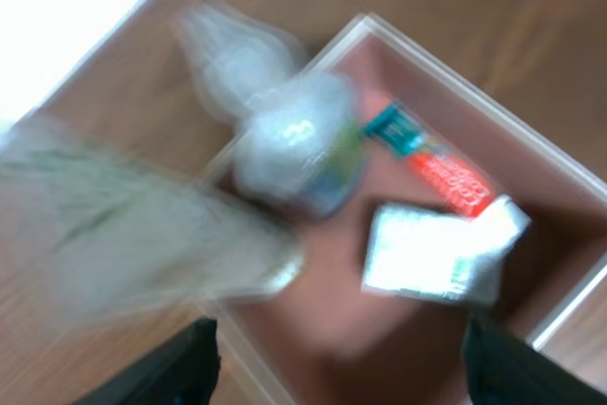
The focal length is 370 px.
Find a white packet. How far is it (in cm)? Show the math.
Pixel: (433, 255)
Opposite edges: (369, 236), (507, 253)
Size in pixels = sqrt((507 - 369)**2 + (253 - 236)**2) = 139 px
Actual size ~ 9.0 cm
Distance = focal length * actual size / size in pixels = 370 * 9.0 / 139 = 24.0 cm
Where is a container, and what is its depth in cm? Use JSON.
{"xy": [603, 194], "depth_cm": 17.4}
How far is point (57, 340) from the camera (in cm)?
32.3
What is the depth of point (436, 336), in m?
0.260
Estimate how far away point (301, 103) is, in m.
0.176
